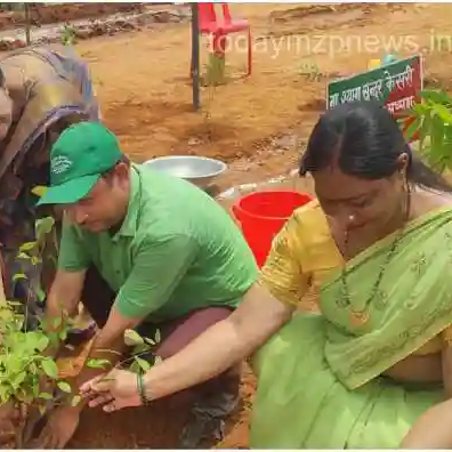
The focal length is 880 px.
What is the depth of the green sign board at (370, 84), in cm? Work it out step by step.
Edges: (326, 106), (422, 74)
Actual size ≈ 41.8 cm
Apparent size = sqrt((422 - 326)^2 + (106 - 74)^2) = 101 px
Distance from the camera = focal length * actual size / apparent size = 880 * 41.8 / 101 = 364.2 cm
